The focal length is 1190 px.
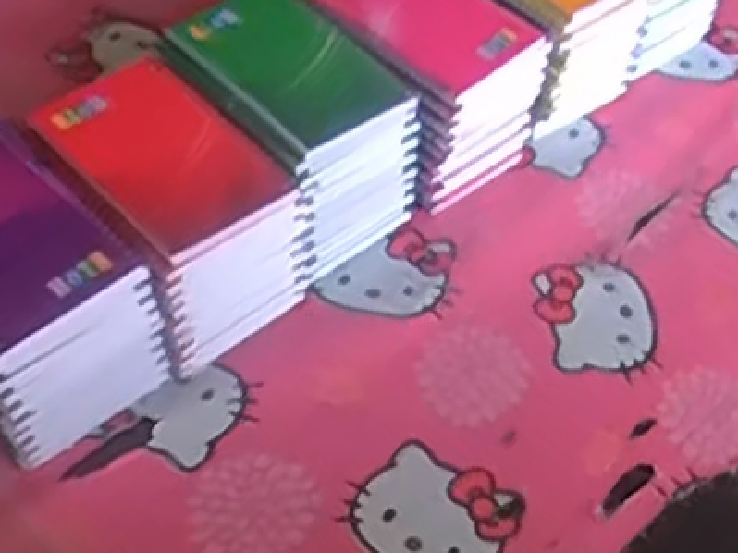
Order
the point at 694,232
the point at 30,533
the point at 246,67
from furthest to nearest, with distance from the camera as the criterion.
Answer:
the point at 694,232, the point at 246,67, the point at 30,533

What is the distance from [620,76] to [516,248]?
0.164m

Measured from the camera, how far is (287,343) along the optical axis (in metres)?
0.684

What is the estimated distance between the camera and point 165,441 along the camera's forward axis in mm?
640

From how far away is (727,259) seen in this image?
75.2cm

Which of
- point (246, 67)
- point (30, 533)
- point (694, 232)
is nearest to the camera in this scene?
point (30, 533)

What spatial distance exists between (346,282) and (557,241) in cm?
13.7

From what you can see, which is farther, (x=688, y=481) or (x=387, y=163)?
(x=387, y=163)

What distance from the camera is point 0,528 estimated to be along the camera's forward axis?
1.967 feet

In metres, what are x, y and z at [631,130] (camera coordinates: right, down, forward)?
(0.181, -0.100, 0.815)

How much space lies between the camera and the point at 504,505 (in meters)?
0.623

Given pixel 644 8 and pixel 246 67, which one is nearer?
pixel 246 67

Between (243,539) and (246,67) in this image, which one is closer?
(243,539)

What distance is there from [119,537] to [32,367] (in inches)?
3.96

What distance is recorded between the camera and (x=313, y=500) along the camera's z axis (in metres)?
0.620

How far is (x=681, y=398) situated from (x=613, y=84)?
0.822ft

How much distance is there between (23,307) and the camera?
1.833 feet

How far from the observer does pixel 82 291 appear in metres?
0.567

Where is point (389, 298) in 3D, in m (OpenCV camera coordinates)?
(0.012, 0.013, 0.709)

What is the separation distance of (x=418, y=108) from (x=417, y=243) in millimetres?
90

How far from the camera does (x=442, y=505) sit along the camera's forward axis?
0.623 meters

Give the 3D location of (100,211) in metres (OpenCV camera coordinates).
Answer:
(-0.132, -0.032, 0.600)

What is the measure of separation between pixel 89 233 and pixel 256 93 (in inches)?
5.49
